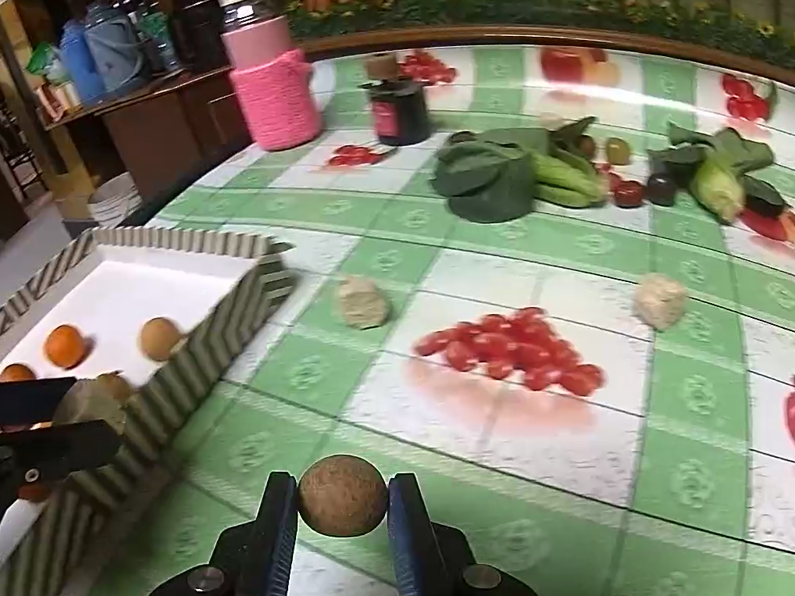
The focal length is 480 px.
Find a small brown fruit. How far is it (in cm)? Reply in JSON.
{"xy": [340, 490], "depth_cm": 11.0}
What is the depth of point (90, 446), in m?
0.156
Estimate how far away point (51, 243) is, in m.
2.584
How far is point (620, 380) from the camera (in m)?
0.200
